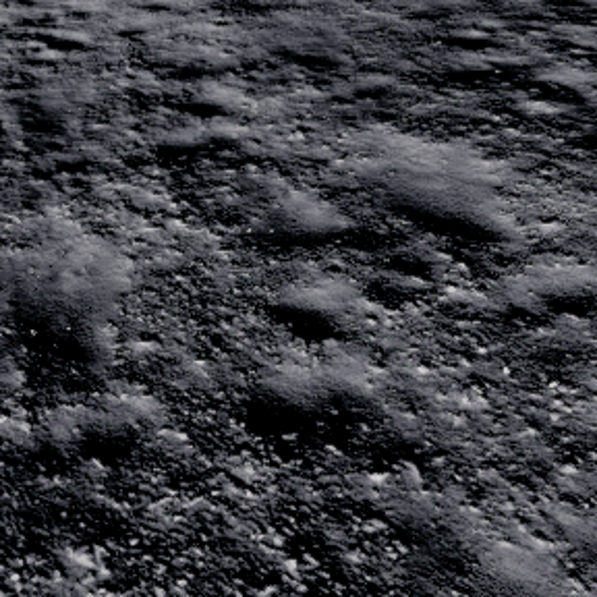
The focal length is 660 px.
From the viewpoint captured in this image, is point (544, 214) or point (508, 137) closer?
point (544, 214)

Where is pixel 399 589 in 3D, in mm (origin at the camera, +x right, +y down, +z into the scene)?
(589, 1751, 4659)

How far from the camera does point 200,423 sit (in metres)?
5.53

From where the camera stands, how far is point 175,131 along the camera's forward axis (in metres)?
8.54

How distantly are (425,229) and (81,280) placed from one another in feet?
11.8

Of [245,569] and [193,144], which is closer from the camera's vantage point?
[245,569]

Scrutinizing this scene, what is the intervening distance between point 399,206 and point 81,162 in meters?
4.02

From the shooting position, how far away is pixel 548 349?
19.4ft

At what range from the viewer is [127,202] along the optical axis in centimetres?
755

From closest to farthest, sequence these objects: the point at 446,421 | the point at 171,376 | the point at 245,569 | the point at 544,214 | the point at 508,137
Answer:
the point at 245,569
the point at 446,421
the point at 171,376
the point at 544,214
the point at 508,137

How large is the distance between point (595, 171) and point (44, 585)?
648 cm

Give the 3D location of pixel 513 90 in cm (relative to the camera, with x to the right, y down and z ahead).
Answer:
(278, -277, 868)

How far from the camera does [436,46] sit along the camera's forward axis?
381 inches

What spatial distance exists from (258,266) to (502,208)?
8.60 feet

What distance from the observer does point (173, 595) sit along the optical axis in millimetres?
4641

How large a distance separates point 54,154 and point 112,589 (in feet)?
18.4

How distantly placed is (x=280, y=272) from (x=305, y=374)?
1.25m

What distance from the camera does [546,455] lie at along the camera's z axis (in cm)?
528

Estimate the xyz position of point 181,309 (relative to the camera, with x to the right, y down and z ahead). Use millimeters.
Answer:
(-1143, 69, 6400)

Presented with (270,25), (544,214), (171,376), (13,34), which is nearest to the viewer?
(171,376)

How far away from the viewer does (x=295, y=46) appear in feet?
32.9

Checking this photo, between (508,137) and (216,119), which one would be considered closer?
(508,137)

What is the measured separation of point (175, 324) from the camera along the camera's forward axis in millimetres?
6277
